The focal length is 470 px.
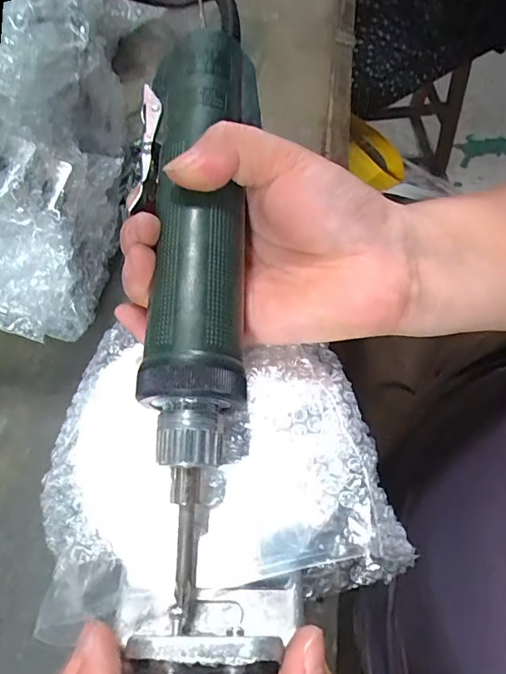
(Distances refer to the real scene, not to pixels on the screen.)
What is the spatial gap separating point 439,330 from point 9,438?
0.211 m

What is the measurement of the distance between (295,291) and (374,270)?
3.4 cm

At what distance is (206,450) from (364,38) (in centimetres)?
88.2

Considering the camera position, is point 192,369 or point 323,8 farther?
point 323,8

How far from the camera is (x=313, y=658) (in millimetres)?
153

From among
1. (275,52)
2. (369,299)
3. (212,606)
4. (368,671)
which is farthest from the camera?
(275,52)

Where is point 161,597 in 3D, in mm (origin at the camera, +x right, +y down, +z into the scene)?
(-34, 95, 171)

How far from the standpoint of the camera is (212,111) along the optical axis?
0.680ft

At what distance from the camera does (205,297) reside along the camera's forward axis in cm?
18.0

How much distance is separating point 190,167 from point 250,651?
17.1 cm

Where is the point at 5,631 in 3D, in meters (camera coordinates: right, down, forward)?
(-0.099, 0.118, 0.188)

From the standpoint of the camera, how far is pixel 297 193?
0.618 feet

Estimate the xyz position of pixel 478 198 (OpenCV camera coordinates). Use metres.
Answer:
(0.111, -0.068, 0.231)

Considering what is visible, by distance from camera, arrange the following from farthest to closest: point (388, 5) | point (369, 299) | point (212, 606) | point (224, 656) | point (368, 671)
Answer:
point (388, 5) > point (368, 671) > point (369, 299) > point (212, 606) > point (224, 656)

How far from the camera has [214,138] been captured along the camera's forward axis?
18.2cm

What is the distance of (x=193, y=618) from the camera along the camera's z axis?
168 millimetres

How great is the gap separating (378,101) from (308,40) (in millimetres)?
698

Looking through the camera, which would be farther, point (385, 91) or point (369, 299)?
point (385, 91)

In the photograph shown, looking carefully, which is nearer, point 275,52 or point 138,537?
point 138,537

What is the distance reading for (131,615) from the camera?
169mm

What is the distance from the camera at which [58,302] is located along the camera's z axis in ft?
0.723

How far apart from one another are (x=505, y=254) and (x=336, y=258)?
83 mm

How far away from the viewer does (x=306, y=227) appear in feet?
0.643
